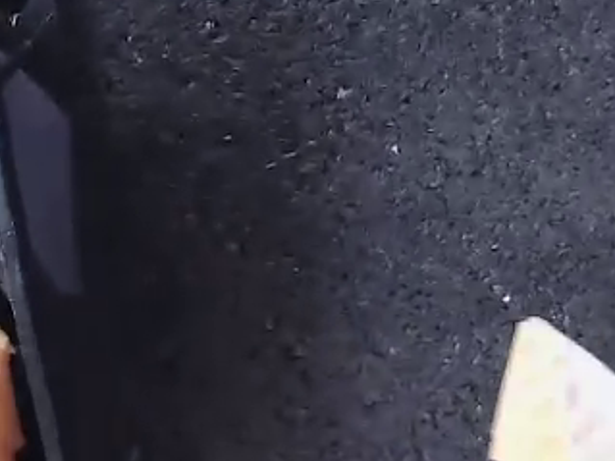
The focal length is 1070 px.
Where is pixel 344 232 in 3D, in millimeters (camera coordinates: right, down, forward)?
(4, 0, 120)

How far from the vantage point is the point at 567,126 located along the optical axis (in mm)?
116

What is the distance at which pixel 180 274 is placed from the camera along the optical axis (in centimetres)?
12.2

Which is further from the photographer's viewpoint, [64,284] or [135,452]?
[135,452]

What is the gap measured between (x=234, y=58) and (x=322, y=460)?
0.05m

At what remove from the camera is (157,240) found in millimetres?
120

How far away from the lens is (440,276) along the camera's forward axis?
122 mm

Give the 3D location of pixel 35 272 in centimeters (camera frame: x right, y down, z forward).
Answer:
(-2.4, 0.4, 9.2)

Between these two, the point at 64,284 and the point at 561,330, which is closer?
the point at 64,284

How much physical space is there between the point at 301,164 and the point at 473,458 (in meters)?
0.05

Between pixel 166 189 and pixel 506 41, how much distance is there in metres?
0.04

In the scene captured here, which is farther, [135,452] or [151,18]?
[135,452]

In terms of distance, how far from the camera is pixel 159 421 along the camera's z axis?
5.09 inches

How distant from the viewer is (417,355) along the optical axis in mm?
126

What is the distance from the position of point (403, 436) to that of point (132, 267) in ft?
0.13

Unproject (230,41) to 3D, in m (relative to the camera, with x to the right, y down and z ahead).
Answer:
(-0.008, -0.020, 0.111)

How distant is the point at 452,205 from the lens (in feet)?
0.39

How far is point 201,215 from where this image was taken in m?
0.12

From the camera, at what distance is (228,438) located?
0.13 m

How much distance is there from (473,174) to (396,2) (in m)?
0.02
